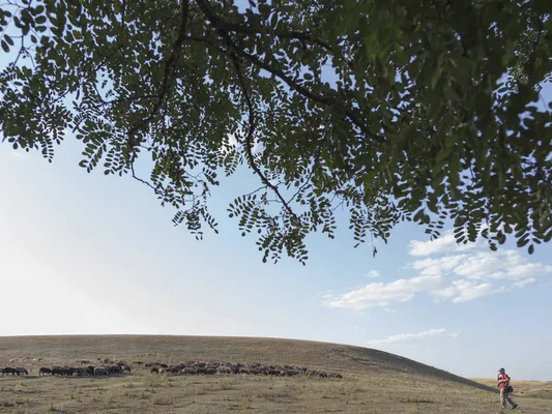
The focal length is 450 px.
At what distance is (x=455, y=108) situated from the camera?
2.57 m

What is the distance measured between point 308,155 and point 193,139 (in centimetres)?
254

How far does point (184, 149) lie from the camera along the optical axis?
298 inches

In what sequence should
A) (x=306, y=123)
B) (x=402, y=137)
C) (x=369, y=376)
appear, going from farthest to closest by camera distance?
(x=369, y=376)
(x=306, y=123)
(x=402, y=137)

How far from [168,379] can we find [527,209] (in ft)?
72.3

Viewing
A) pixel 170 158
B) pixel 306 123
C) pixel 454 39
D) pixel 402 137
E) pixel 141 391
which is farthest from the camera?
pixel 141 391

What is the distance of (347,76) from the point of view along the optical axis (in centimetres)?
473

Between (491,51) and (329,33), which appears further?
(329,33)

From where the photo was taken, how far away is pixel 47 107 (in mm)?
6377

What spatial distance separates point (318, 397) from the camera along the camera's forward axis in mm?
18785

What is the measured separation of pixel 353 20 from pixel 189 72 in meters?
4.64

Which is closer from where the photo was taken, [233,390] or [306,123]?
[306,123]

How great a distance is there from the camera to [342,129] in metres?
4.17

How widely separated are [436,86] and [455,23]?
0.33m

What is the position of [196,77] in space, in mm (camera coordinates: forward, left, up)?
(6878, 1235, 2011)

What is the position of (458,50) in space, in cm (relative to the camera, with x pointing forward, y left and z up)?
(207, -84, 72)

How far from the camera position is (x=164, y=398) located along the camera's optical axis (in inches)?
642

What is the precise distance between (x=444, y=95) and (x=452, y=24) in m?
0.41

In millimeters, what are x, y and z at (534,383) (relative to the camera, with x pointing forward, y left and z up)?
(45721, -26103, -17811)

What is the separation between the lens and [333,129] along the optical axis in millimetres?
4312

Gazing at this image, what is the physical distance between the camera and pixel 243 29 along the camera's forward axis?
182 inches

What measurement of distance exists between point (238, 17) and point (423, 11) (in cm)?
314
